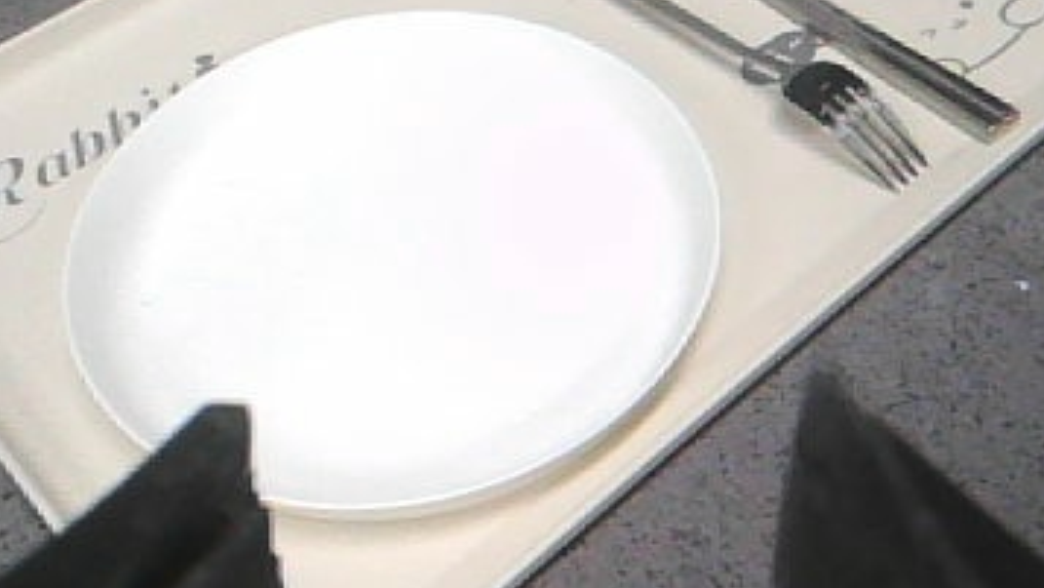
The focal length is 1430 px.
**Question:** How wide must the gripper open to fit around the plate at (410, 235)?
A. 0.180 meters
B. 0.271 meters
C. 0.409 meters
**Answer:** A. 0.180 meters

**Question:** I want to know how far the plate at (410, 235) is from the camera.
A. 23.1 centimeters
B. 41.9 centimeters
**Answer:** B. 41.9 centimeters

